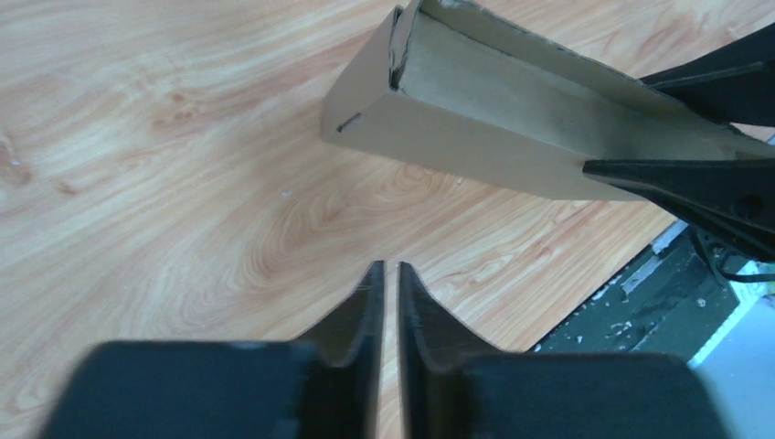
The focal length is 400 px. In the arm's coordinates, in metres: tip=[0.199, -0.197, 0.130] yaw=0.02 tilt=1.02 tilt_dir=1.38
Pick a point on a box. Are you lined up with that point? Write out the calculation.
Box: pixel (463, 98)
Where the gripper would land if it went straight down: (331, 264)
Offset right in the picture ≈ 0.022 m
Offset up in the picture ≈ 0.065 m
Picture right, in the arm's axes = (cos(yaw), sin(yaw)) = (cos(0.02), sin(0.02)) = (1.000, 0.020)
Picture up, in the arm's axes = (-sin(yaw), cos(yaw)) = (-0.020, 1.000)
Move = offset right × picture right + offset up × picture up = 0.022 × (1.000, 0.020) + 0.065 × (-0.020, 1.000) = (0.021, 0.065) m
Target = tip + move = (0.199, -0.197) + (0.021, 0.065) = (0.220, -0.132) m
Distance to move = √(0.021² + 0.065²) = 0.068 m
Lined up (within 0.02 m)? 0.068 ≥ 0.02, so no
